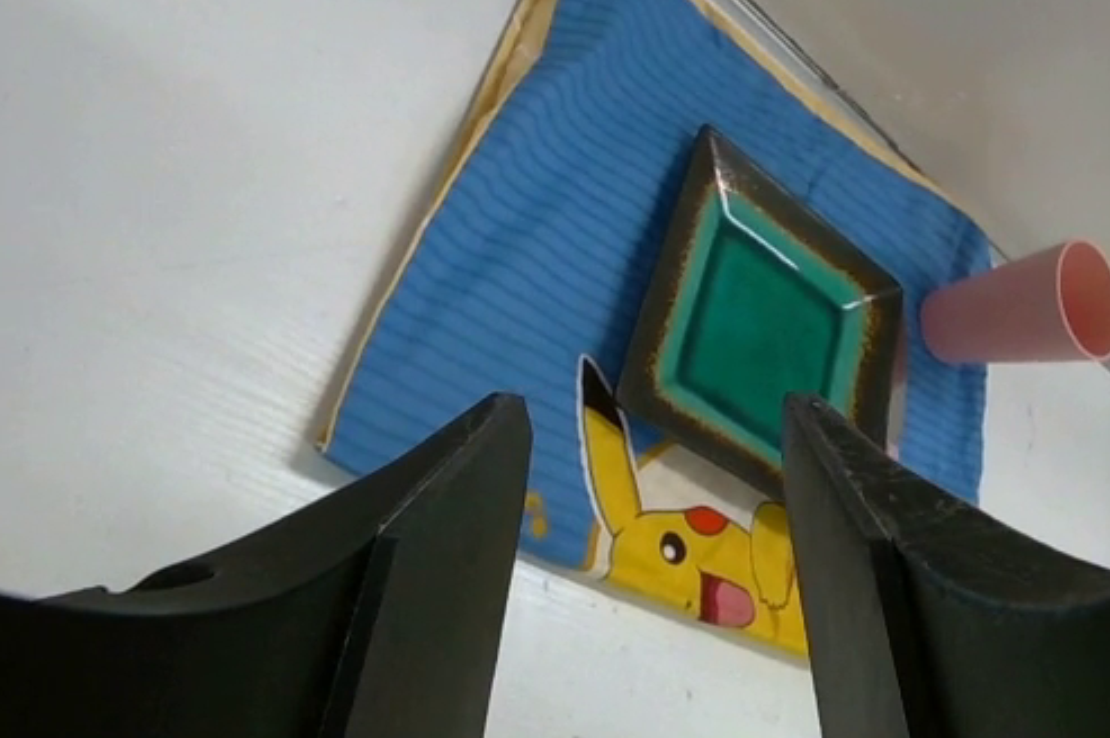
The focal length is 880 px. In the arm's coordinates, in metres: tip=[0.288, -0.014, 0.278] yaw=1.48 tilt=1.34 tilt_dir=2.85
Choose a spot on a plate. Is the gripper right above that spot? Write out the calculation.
Plate: pixel (764, 309)
Going straight down, the gripper lands at: (229, 548)
Gap right in the picture: about 0.289 m
Gap up in the picture: about 0.168 m
Picture right, in the arm's axes = (cos(yaw), sin(yaw)) = (cos(1.48), sin(1.48)) = (0.091, 0.996)
Picture up, in the arm's axes = (-sin(yaw), cos(yaw)) = (-0.996, 0.091)
Move = gap right * picture right + gap up * picture up = 0.289 * (0.091, 0.996) + 0.168 * (-0.996, 0.091) = (-0.141, 0.303) m
Target = tip + move = (0.288, -0.014) + (-0.141, 0.303) = (0.147, 0.289) m
Length of the move = sqrt((-0.141)^2 + 0.303^2) = 0.334 m
Lined up (within 0.02 m)? 0.334 >= 0.02, so no
